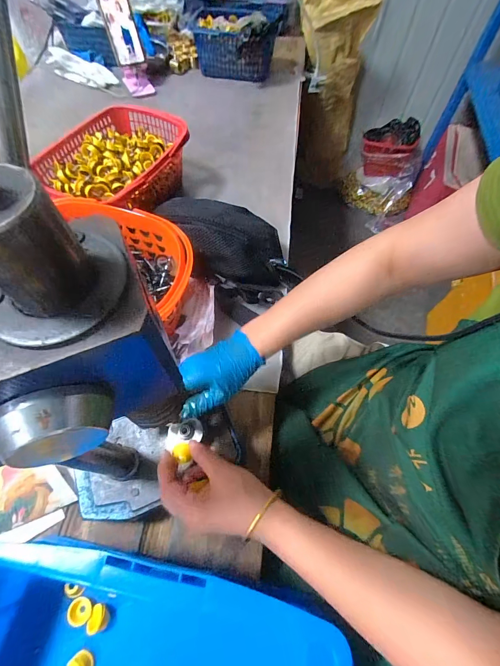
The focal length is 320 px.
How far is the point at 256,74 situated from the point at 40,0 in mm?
613

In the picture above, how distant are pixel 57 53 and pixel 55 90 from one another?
0.084 metres

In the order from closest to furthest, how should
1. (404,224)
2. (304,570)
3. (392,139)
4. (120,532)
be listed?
(304,570), (404,224), (120,532), (392,139)

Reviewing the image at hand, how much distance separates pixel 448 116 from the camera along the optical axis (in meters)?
1.212

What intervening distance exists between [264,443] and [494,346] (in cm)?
30.8

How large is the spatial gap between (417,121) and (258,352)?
1468 millimetres

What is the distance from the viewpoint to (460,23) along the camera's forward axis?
1076mm

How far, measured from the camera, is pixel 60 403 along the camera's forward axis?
12.3 cm

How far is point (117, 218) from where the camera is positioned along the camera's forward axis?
1.544 feet

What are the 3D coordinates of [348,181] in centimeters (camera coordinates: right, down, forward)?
(45.2, -69.6, 145.8)

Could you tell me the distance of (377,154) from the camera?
1.343 metres

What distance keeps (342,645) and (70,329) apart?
33.6 cm

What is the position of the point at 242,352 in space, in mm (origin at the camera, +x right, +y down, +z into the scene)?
(-10, 23, 383)

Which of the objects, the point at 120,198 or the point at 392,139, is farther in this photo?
the point at 392,139

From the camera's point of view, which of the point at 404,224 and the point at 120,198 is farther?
the point at 120,198

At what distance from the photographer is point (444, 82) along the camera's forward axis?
1.214m

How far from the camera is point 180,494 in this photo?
0.308 metres

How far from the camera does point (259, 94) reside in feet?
2.936

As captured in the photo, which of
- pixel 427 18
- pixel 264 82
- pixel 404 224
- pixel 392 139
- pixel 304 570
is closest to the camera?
pixel 304 570

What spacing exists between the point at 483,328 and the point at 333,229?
137.3cm

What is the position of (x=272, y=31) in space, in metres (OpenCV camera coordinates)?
(0.059, -0.800, 0.841)

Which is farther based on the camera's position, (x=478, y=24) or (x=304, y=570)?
(x=478, y=24)

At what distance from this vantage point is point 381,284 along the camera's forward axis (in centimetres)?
36.9
